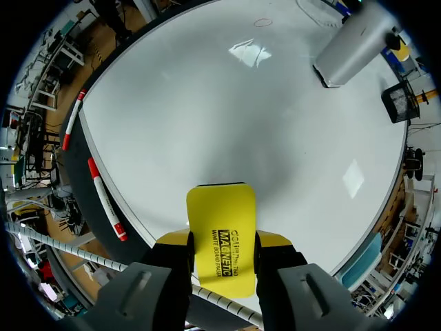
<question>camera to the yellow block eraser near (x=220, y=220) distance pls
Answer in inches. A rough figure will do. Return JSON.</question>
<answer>{"value_in": 4}</answer>
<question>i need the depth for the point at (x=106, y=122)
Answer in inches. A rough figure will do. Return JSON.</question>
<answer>{"value_in": 7}</answer>
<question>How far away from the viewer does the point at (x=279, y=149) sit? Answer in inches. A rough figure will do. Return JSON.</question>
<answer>{"value_in": 6}</answer>
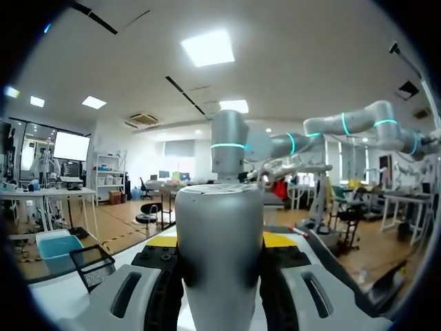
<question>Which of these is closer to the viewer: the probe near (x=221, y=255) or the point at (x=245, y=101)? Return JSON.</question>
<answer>{"value": "probe near (x=221, y=255)"}</answer>
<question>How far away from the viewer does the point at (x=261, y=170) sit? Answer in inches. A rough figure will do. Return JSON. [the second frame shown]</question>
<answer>{"value_in": 65}</answer>
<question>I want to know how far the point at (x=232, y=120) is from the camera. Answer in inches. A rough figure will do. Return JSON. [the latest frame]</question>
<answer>{"value_in": 16}</answer>
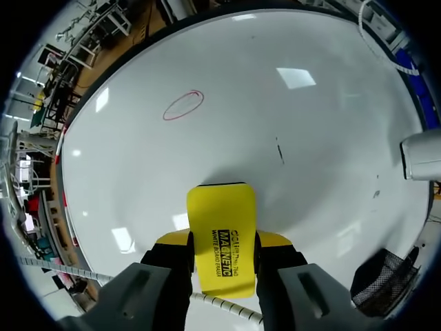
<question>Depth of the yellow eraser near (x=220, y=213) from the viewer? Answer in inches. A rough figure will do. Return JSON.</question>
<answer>{"value_in": 4}</answer>
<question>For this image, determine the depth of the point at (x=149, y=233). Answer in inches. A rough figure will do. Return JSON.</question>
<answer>{"value_in": 6}</answer>
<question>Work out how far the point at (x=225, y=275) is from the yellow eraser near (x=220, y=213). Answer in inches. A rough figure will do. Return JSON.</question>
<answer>{"value_in": 2}</answer>
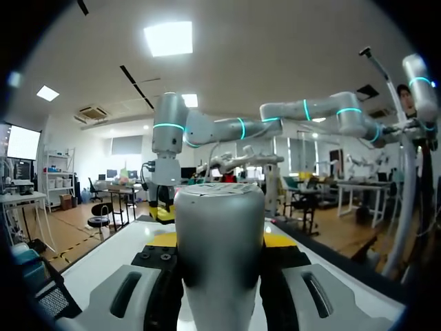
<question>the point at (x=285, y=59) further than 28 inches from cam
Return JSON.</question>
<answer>{"value": true}</answer>
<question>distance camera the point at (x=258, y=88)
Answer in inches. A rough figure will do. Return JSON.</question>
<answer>{"value_in": 99}</answer>
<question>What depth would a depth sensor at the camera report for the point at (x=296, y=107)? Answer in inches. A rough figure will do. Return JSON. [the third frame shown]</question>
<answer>{"value_in": 5}</answer>
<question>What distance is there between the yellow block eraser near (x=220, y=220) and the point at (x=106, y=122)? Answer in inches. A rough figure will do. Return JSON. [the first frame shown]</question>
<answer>{"value_in": 9}</answer>
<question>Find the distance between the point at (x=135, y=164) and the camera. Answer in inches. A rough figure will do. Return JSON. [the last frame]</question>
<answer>{"value_in": 169}</answer>
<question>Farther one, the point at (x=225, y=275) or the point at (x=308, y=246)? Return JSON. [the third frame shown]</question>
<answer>{"value": "point at (x=308, y=246)"}</answer>
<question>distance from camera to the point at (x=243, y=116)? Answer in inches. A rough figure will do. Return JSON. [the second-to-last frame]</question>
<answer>{"value_in": 5}</answer>
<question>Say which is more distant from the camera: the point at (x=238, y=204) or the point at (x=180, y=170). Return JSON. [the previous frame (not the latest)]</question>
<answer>{"value": "point at (x=180, y=170)"}</answer>
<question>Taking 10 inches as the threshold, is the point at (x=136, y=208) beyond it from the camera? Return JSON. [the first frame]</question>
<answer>{"value": false}</answer>
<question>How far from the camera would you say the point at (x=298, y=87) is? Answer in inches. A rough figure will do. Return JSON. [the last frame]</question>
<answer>{"value_in": 90}</answer>
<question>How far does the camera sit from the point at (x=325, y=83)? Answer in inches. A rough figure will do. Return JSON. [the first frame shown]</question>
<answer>{"value_in": 6}</answer>
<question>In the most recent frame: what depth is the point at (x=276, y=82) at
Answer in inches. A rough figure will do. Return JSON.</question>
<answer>{"value_in": 89}</answer>
